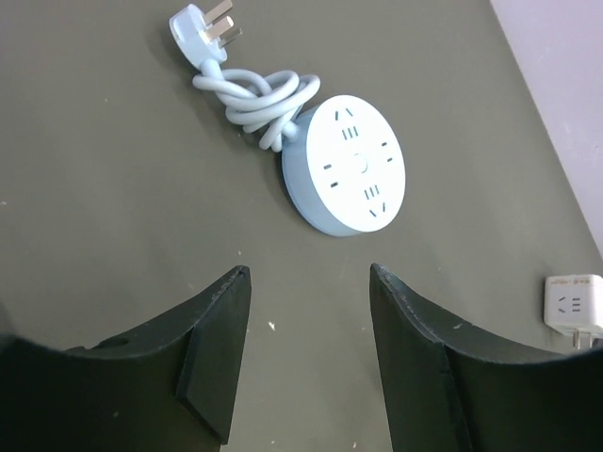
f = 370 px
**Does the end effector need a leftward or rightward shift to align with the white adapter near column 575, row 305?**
right

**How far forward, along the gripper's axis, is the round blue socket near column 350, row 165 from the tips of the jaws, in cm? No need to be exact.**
about 12 centimetres

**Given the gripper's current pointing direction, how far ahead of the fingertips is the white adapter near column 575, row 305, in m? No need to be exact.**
about 0.12 metres

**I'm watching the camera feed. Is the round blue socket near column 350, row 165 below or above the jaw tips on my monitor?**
above

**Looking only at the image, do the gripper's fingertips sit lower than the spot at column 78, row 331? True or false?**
false

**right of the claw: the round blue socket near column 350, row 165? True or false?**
true

